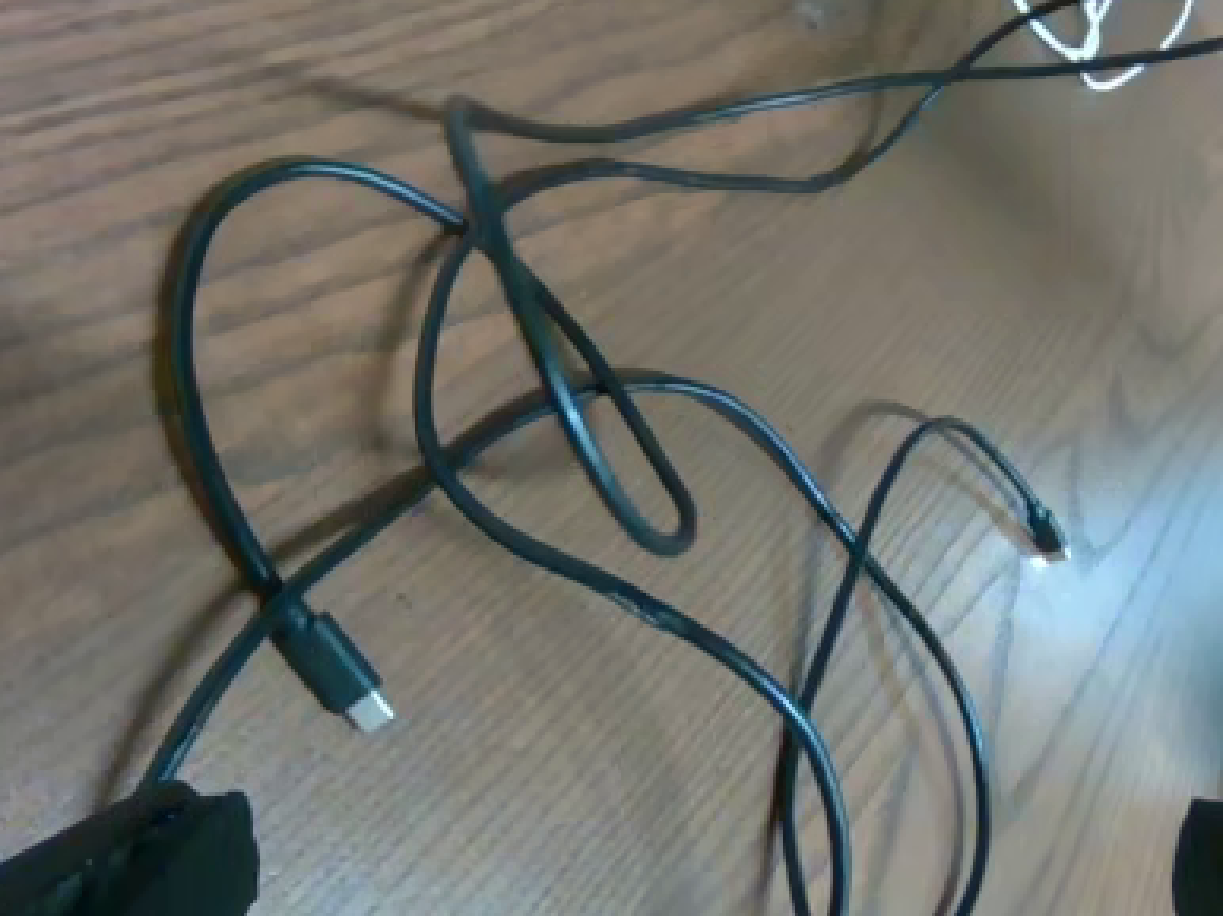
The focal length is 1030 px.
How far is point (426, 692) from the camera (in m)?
0.235
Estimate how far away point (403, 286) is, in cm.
26.1
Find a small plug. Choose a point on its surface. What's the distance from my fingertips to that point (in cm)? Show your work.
Where the fingertips would meet: pixel (714, 844), depth ≈ 9.5 cm
Small plug: pixel (324, 657), depth ≈ 21.8 cm
Forward = object depth − fingertip depth = 21.8 − 9.5 = 12.3 cm
Right of the fingertips ≈ -8.4 cm
Down from the fingertips ≈ 0.4 cm
Distance = √(forward² + right² + down²) = √(12.3² + (-8.4)² + 0.4²) = 14.9 cm
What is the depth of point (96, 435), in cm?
20.4
